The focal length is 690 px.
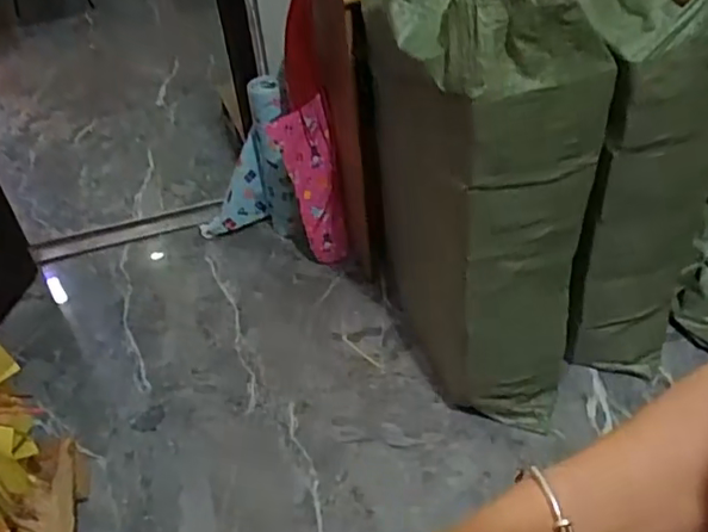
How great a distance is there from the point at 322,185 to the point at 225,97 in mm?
934

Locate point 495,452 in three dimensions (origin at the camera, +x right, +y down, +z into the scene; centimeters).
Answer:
(31.5, 41.5, 153.8)

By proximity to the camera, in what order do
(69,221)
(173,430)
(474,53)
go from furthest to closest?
(69,221)
(173,430)
(474,53)

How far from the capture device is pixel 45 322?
212.6cm

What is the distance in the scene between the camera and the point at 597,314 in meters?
1.529

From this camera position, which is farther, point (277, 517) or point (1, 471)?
point (277, 517)

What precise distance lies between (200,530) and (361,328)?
2.221 feet

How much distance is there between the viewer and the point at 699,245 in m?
1.676

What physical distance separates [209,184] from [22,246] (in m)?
0.686

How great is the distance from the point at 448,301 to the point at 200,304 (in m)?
0.911

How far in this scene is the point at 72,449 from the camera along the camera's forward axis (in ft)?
4.769

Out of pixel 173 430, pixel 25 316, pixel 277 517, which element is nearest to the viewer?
pixel 277 517

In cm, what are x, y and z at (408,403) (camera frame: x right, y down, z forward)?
(13.2, 33.4, 167.6)

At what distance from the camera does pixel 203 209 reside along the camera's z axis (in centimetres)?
230.3

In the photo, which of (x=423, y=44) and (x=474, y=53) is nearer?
(x=474, y=53)

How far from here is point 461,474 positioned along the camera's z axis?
4.919 ft

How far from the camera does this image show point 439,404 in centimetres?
165.4

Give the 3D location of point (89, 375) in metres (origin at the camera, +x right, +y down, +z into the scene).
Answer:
(-0.698, 0.289, 1.827)

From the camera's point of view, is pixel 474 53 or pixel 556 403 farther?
pixel 556 403

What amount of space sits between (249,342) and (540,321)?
79.7 centimetres

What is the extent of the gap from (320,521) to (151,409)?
0.545 m

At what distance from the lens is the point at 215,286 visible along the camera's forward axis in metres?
2.018

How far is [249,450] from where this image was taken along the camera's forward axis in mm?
1575
